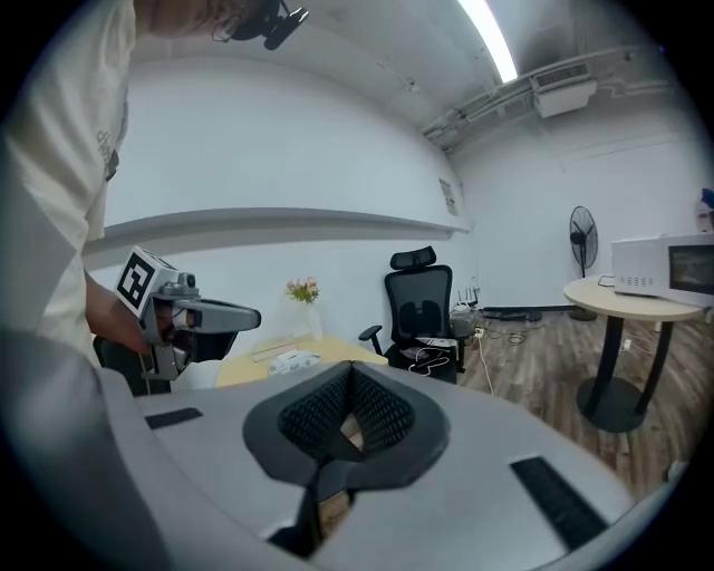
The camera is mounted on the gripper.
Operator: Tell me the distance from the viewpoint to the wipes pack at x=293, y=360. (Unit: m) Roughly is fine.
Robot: 0.58 meters
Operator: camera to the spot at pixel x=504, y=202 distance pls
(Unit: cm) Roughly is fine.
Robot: 212 centimeters
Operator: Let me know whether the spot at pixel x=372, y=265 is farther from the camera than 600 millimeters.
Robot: yep
